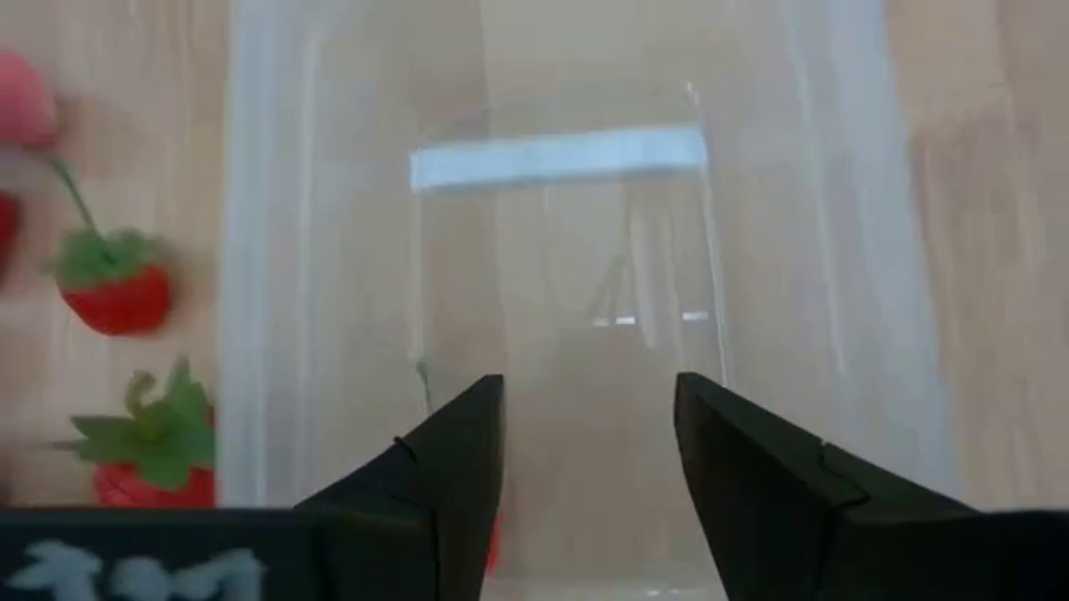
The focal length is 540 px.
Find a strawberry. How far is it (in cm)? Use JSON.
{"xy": [151, 448], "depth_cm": 12.5}
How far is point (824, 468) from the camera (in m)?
0.066
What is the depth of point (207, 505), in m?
0.130
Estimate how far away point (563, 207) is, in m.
0.150
